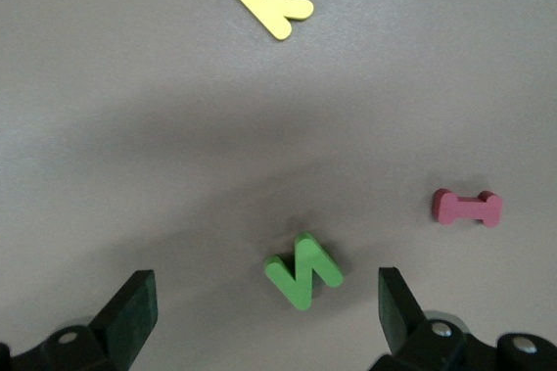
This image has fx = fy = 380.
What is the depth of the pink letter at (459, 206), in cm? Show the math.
Real size ≈ 3.4 cm
Edge pixels: (432, 205), (501, 210)
Size in the image = sqrt((501 - 432)^2 + (210 - 205)^2) = 69 px
Depth = focal length * real size / size in the image = 380 * 3.4 / 69 = 18.7 cm
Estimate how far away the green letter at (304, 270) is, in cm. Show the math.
Real size ≈ 3.0 cm
Edge pixels: (279, 290), (327, 254)
Size in the image = sqrt((327 - 279)^2 + (290 - 254)^2) = 60 px
Depth = focal length * real size / size in the image = 380 * 3.0 / 60 = 19.0 cm
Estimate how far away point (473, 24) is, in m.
0.18
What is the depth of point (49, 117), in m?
0.18
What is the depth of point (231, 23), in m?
0.17
